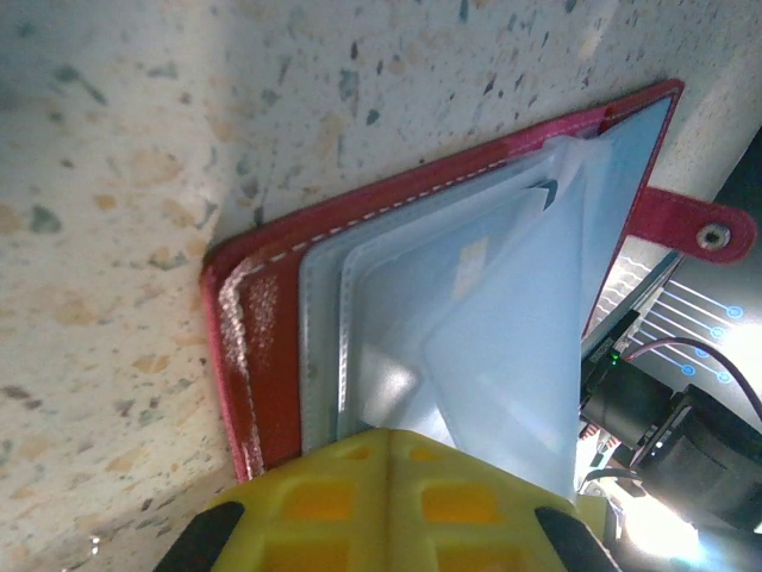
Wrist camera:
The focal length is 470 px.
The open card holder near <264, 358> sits 44 mm from the gripper's fingertips.
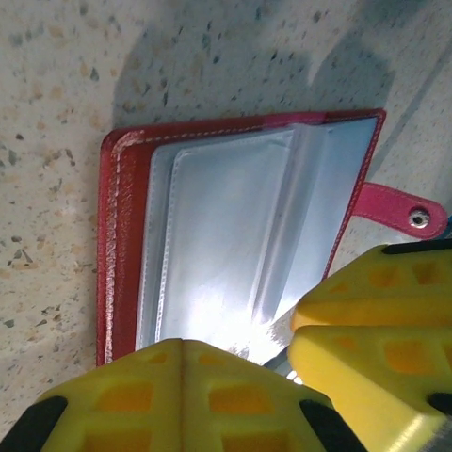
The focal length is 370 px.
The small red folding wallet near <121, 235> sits 35 mm from the gripper's fingertips.
